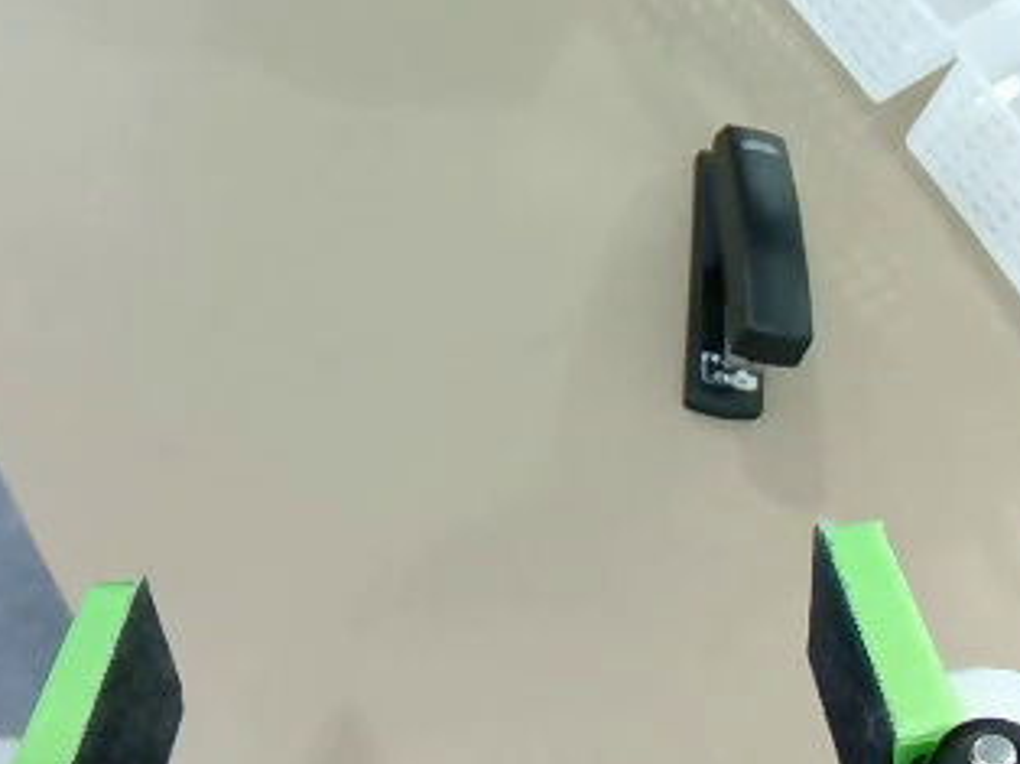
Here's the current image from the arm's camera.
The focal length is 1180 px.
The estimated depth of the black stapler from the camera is 43 centimetres.
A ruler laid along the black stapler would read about 12 centimetres.
